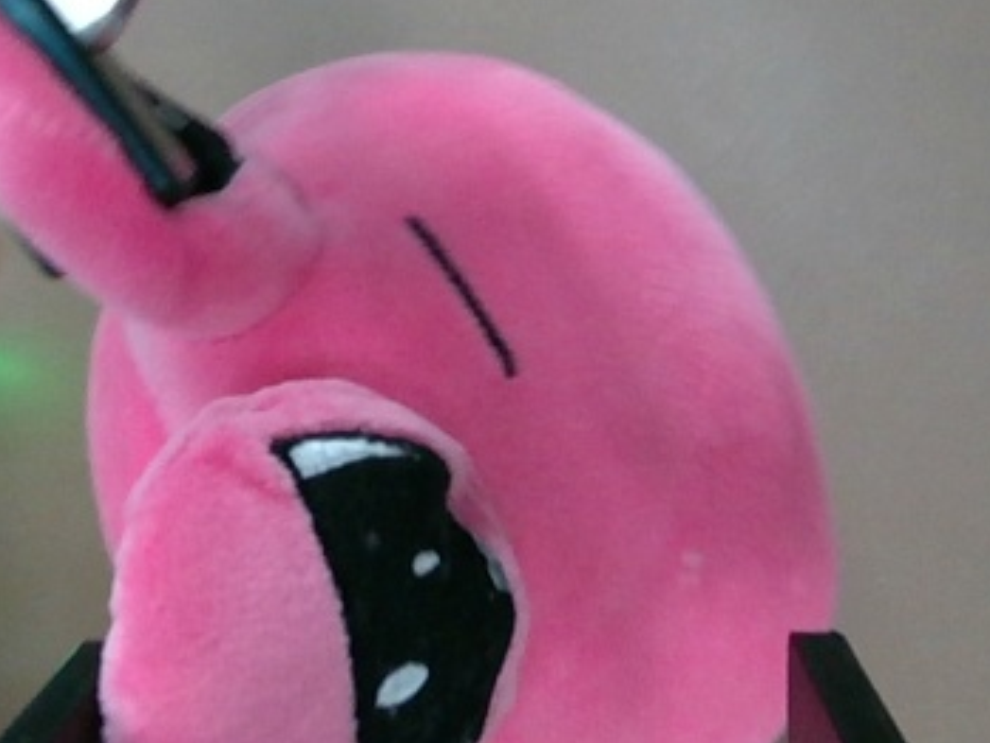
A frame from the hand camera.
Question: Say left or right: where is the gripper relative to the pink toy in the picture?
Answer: Right

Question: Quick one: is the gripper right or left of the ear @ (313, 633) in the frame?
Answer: Right

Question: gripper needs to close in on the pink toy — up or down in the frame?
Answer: Up

